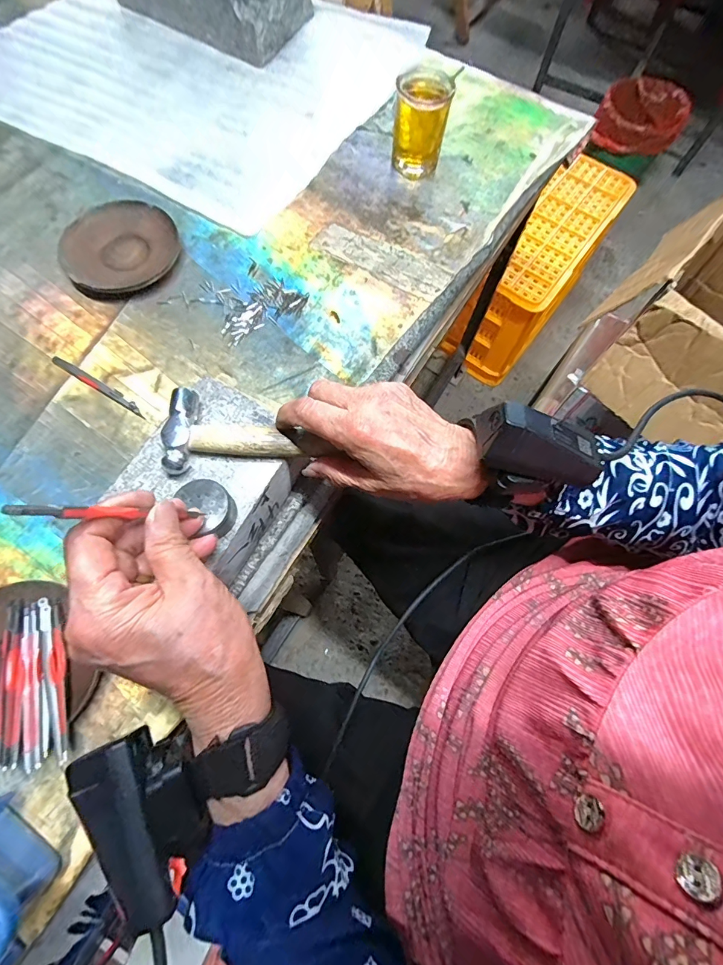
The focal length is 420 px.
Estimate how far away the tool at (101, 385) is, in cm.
38.1
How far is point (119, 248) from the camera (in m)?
0.42
